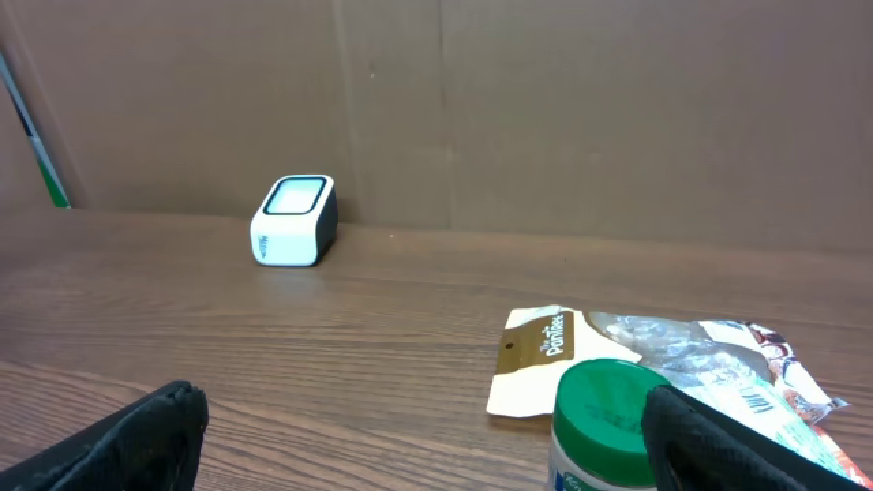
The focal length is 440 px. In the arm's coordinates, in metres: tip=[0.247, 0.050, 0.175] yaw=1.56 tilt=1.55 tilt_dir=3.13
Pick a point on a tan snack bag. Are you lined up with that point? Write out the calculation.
Tan snack bag: pixel (554, 356)
Where the gripper would land if lowered vertically: below the image
Offset right in the image ≈ 0.083 m
Offset up in the image ≈ 0.197 m
Image right, in the arm's axes = (cos(yaw), sin(yaw)) = (cos(1.56), sin(1.56)) = (0.011, 1.000)
Image up, in the arm's axes = (-sin(yaw), cos(yaw)) = (-1.000, 0.011)
Move = offset right × image right + offset up × image up = 0.083 × (0.011, 1.000) + 0.197 × (-1.000, 0.011) = (-0.196, 0.085) m
Target = tip + move = (0.247, 0.050) + (-0.196, 0.085) = (0.051, 0.135) m
Distance to move = √((-0.196)² + 0.085²) = 0.214 m
Lined up (within 0.02 m)? 0.214 ≥ 0.02, so no
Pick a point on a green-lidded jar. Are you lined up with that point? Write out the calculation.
Green-lidded jar: pixel (615, 423)
Where the gripper would land if lowered vertically: below the image
Offset right in the image ≈ 0.083 m
Offset up in the image ≈ 0.085 m
Image right, in the arm's axes = (cos(yaw), sin(yaw)) = (cos(1.56), sin(1.56)) = (0.011, 1.000)
Image up, in the arm's axes = (-sin(yaw), cos(yaw)) = (-1.000, 0.011)
Move = offset right × image right + offset up × image up = 0.083 × (0.011, 1.000) + 0.085 × (-1.000, 0.011) = (-0.084, 0.084) m
Target = tip + move = (0.247, 0.050) + (-0.084, 0.084) = (0.163, 0.134) m
Distance to move = √((-0.084)² + 0.084²) = 0.119 m
Lined up (within 0.02 m)? 0.119 ≥ 0.02, so no
